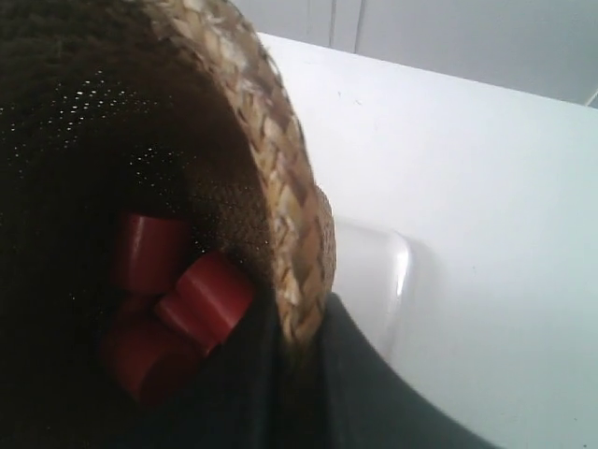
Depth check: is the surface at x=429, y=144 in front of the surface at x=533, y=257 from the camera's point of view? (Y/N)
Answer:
N
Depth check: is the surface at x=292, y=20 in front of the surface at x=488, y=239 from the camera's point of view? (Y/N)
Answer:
N
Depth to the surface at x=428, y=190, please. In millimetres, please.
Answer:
473 millimetres
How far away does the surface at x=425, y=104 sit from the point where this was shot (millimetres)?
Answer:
530 millimetres
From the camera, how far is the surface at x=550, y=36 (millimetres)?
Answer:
494 millimetres
